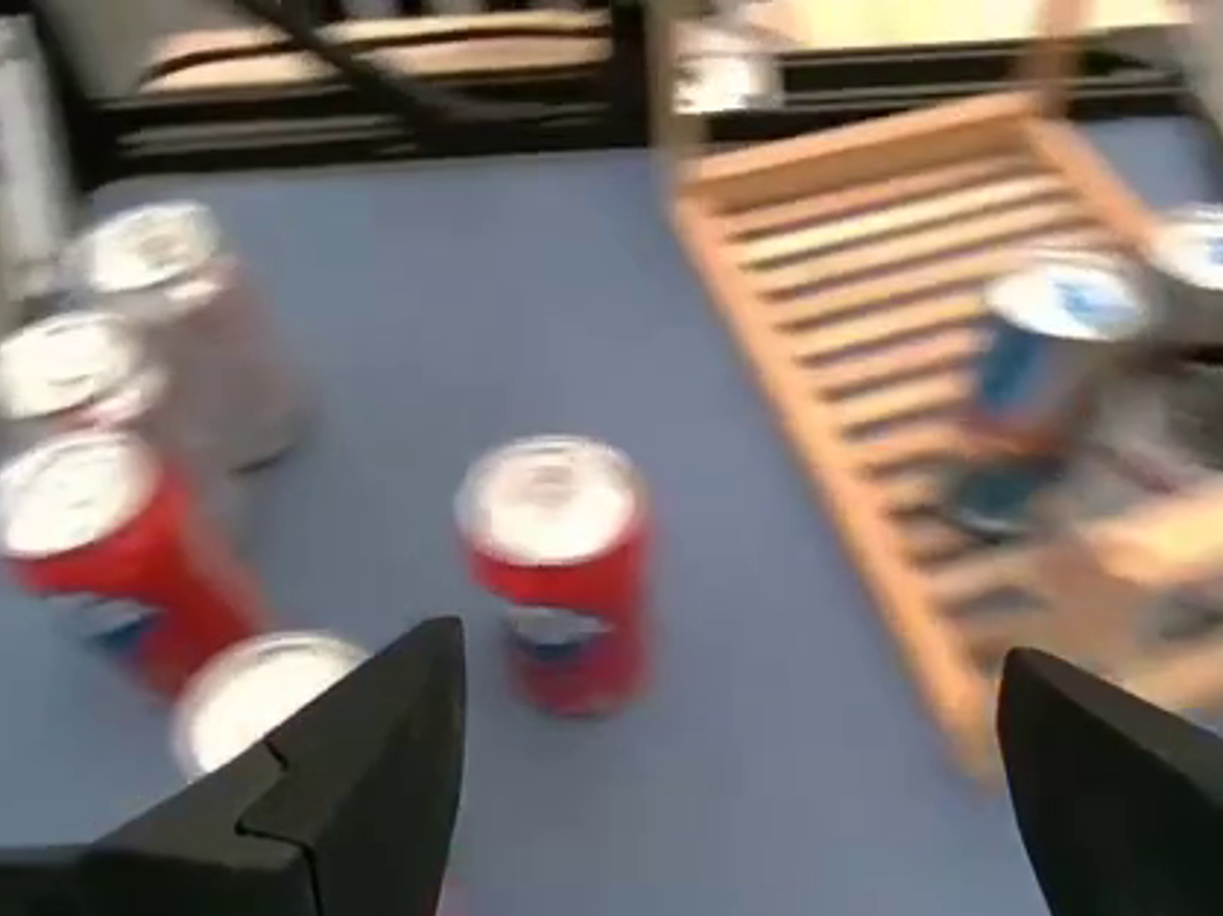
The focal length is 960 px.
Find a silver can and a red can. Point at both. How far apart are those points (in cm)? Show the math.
Silver can: pixel (159, 267), depth: about 39.6 cm
Red can: pixel (548, 507), depth: about 32.2 cm
Difference in the image plane: about 19.9 cm
Depth difference = 39.6 - 32.2 = 7.4 cm
Total distance = sqrt(difference in the image plane^2 + depth difference^2) = sqrt(19.9^2 + 7.4^2) = 21.2 cm
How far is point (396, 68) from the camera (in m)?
0.600
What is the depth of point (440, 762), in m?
0.081
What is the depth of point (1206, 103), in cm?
62.2
